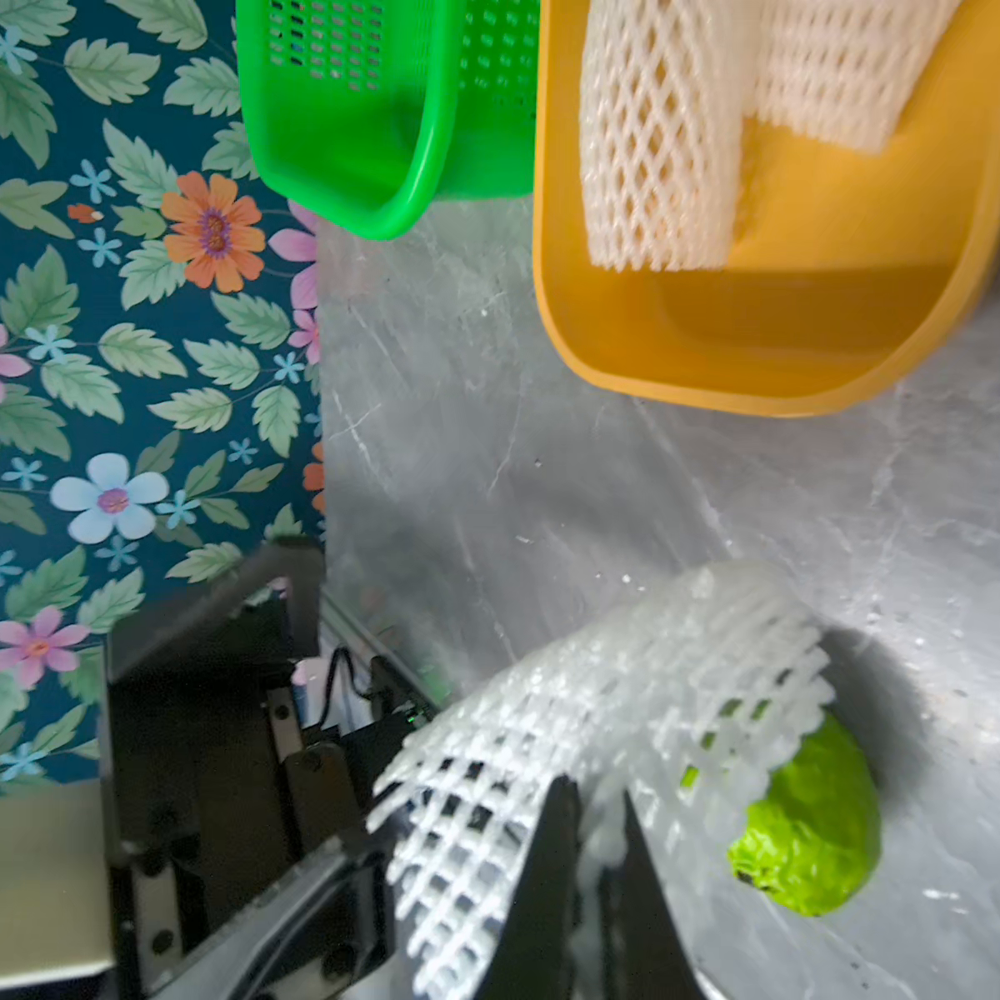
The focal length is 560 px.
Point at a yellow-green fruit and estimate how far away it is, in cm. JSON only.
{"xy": [805, 852], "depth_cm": 18.4}
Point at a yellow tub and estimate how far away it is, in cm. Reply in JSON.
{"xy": [855, 276], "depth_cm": 20.5}
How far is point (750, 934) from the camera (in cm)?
27.8
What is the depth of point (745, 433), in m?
0.25
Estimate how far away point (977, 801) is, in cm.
20.0
